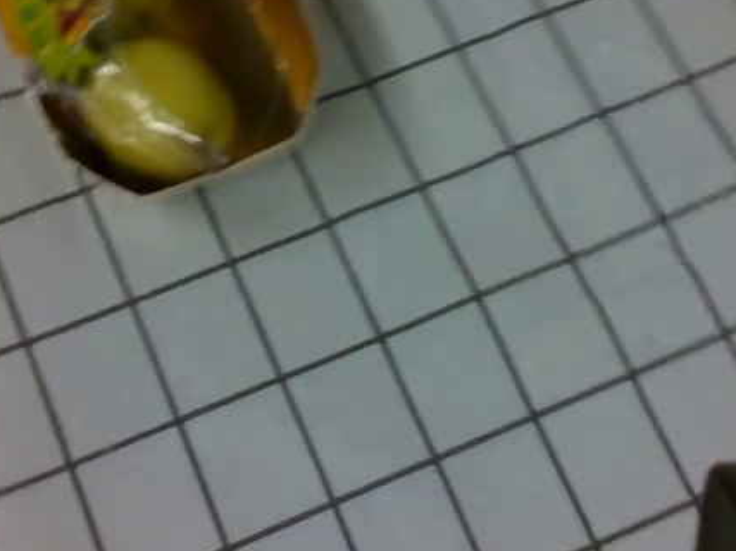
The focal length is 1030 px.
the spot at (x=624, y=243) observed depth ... 41.4cm.
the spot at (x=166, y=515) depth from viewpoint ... 37.5cm.
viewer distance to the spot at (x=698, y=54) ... 44.2cm.
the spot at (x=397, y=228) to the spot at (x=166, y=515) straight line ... 13.9cm.
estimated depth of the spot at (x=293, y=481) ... 38.2cm.
